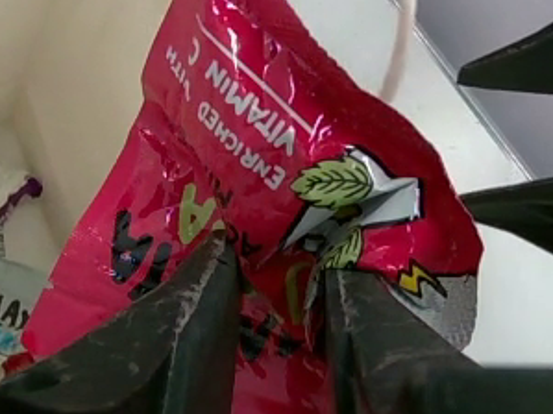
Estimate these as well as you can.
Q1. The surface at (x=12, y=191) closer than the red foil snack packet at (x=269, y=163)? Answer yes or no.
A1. No

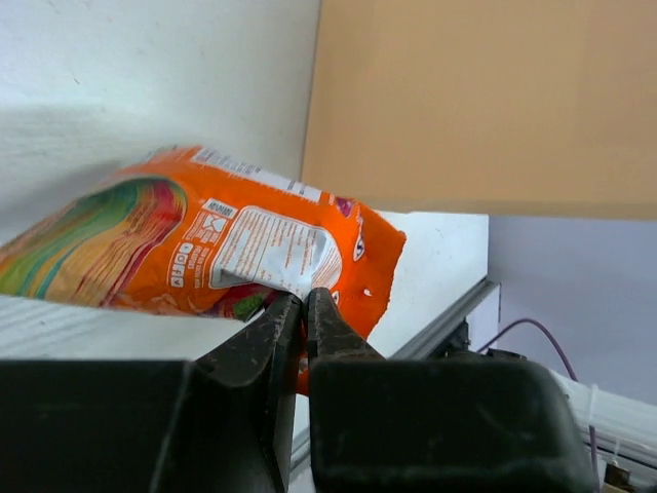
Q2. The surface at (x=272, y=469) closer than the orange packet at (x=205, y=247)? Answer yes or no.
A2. Yes

